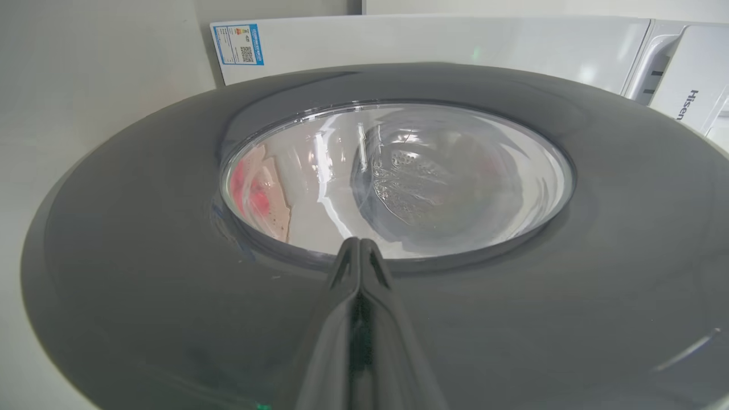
Operator: Camera-to-surface at x=63, y=164 range (cm)? Leave out the unit.
Robot: 34.8
